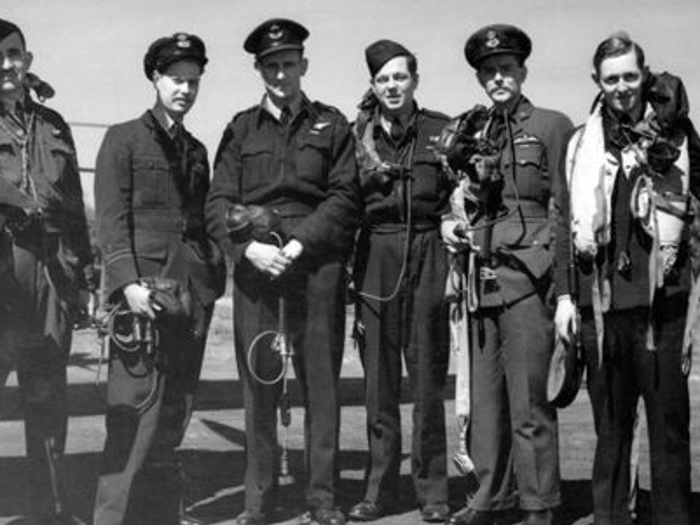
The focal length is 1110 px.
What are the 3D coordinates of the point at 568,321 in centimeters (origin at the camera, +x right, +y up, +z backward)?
(97, -26, -491)

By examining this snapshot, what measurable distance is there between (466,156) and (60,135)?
77.4 inches

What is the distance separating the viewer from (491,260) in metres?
5.25

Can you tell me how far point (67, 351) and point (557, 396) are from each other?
2319 millimetres

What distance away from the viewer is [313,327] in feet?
17.4

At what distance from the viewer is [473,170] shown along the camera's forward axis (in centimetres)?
529

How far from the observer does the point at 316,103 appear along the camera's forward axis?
5.50m

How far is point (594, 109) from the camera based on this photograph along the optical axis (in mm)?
4945

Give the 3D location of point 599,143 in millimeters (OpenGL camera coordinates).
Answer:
(1085, 516, -4836)

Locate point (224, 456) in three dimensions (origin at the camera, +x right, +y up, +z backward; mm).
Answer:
(-851, -1312, -7451)

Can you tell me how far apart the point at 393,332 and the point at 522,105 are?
1.27 meters

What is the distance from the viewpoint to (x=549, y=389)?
5060 mm

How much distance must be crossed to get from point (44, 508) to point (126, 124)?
201 cm

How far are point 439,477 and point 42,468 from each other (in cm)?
193

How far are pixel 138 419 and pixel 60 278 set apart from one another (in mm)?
779

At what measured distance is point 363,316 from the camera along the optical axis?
5516 millimetres

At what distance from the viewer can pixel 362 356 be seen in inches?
218

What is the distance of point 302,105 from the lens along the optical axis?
5.41 metres
